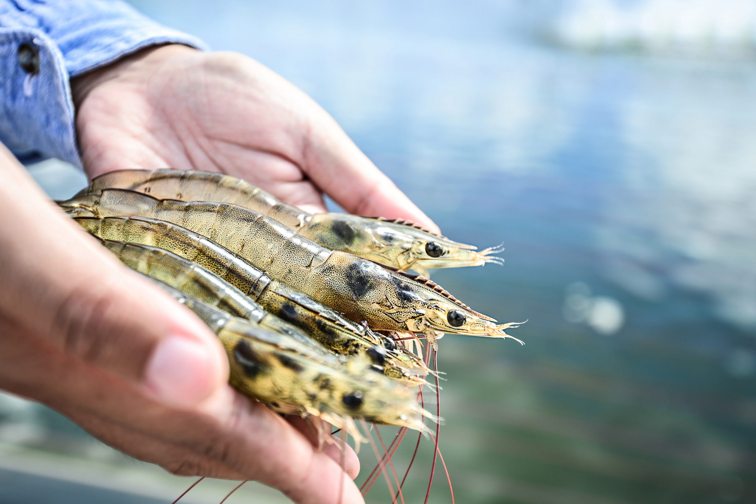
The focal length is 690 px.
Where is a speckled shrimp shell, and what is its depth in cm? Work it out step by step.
Pixel: (309, 264)
Opposite edges: (78, 196), (509, 336)
Apparent span = √((509 - 78)² + (336 - 196)²) = 453 px
True span ≈ 13.5 cm
Depth = focal length × true span / apparent span = 690 × 13.5 / 453 = 20.6 cm
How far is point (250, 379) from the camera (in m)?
0.164
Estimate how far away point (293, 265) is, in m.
0.207
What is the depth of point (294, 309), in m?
0.191
